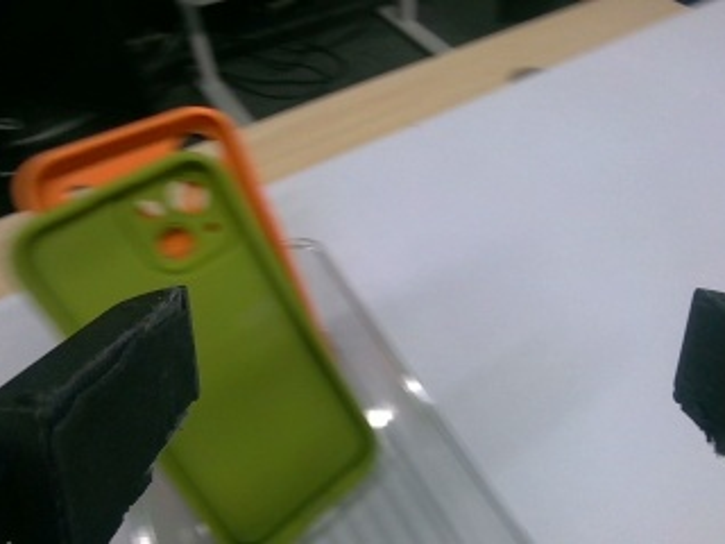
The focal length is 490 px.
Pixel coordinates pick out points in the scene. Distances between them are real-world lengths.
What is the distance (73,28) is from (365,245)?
1243 mm

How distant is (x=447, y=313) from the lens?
27.9cm

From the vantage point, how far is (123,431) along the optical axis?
0.067 meters

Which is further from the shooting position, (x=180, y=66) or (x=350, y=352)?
(x=180, y=66)

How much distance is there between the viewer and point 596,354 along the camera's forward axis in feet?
0.847

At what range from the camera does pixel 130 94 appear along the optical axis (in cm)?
130.0

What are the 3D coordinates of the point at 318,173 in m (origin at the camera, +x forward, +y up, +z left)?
(0.355, 0.070, 0.031)

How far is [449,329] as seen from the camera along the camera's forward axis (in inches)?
10.70

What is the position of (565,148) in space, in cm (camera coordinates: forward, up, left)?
(35.9, 9.3, -15.2)

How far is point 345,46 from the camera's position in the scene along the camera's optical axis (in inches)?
69.81

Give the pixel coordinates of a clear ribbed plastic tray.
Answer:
(427,454)

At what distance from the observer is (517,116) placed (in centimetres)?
38.4

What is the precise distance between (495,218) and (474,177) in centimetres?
4.0

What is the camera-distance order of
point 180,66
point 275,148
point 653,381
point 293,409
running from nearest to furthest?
point 293,409 < point 653,381 < point 275,148 < point 180,66

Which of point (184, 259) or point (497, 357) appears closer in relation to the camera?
point (184, 259)

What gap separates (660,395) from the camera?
0.795 ft

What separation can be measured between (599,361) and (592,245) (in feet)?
0.269

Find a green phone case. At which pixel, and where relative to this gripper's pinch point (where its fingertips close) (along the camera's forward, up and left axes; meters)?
(241, 386), offset (0.088, -0.039, 0.065)

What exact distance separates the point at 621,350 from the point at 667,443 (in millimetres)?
51

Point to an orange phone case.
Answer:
(125,153)
